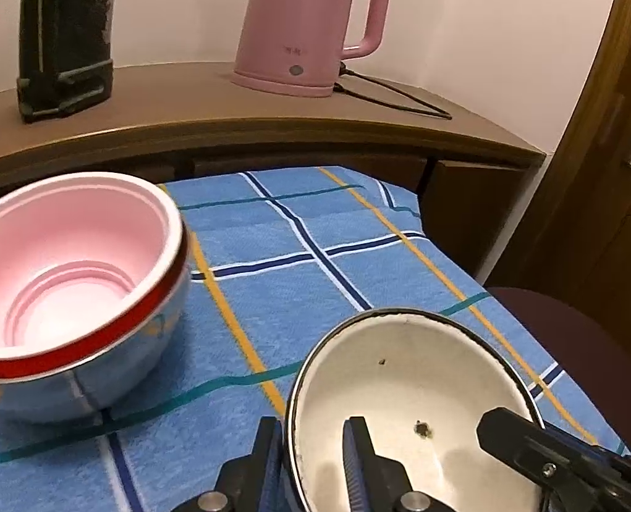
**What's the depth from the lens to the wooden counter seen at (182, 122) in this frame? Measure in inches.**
12.3 inches.

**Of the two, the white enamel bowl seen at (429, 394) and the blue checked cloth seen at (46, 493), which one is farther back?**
The white enamel bowl.

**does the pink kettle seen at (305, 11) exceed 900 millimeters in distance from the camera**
No.

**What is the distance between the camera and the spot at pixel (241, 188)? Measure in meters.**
0.317 meters.

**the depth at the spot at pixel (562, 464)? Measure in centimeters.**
9.3 centimeters.

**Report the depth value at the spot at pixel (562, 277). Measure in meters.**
0.722 meters.

